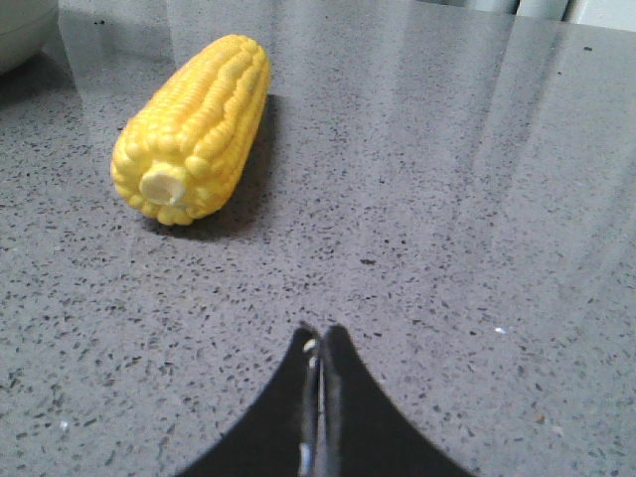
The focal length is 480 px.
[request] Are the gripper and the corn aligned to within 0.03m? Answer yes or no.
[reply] no
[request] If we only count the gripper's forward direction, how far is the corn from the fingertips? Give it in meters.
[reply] 0.082m
